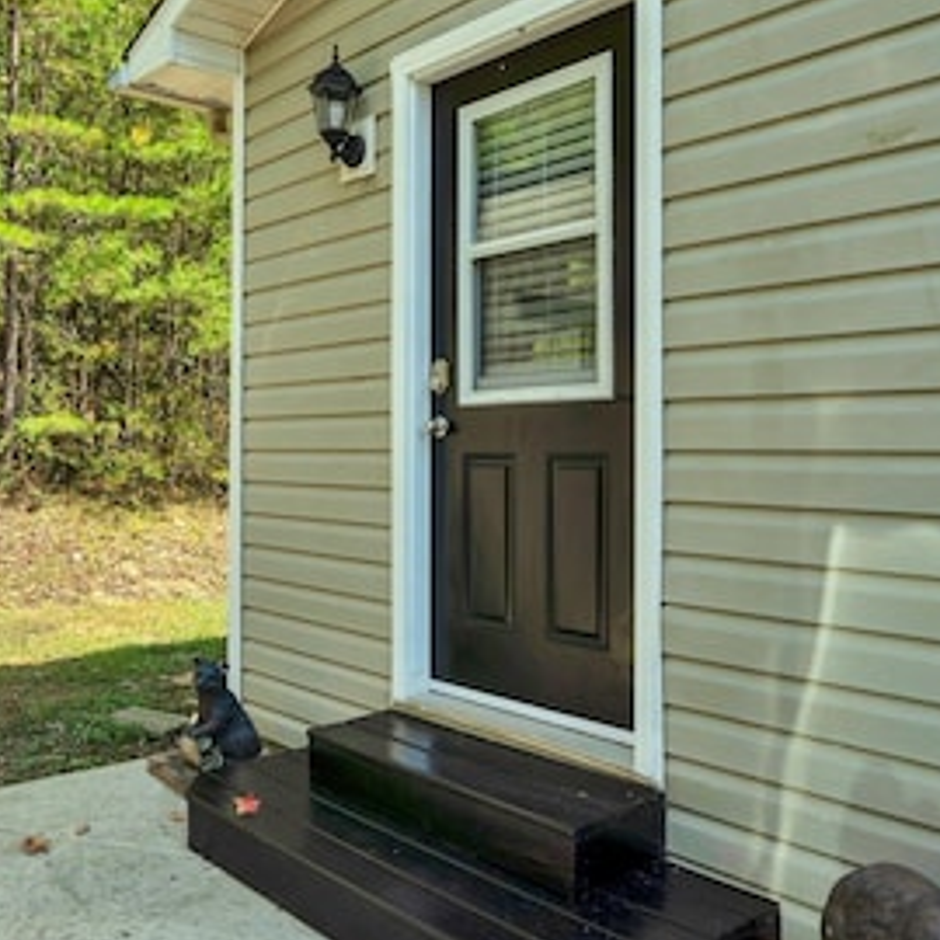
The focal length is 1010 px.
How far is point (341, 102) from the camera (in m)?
3.359
